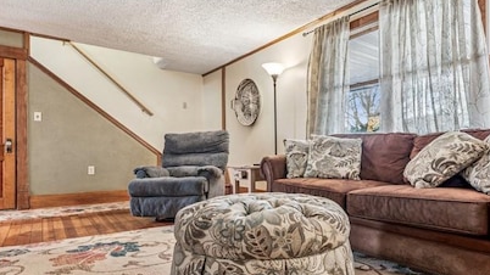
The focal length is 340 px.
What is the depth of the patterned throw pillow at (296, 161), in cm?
299.4
